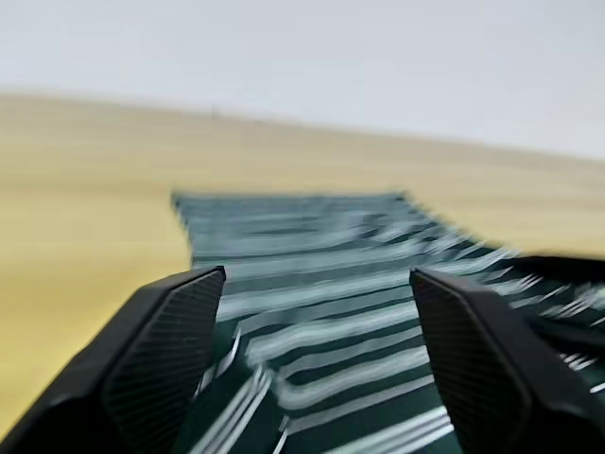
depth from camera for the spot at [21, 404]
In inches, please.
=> About 5.1 in from the camera.
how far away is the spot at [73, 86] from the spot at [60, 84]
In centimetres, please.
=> Around 1.9 cm.
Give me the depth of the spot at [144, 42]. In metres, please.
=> It's about 0.483 m away.
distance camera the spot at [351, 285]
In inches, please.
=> Depth: 9.1 in.
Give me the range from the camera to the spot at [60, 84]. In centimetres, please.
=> Looks like 49.1 cm.
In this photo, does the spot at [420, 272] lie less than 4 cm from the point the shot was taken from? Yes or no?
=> no
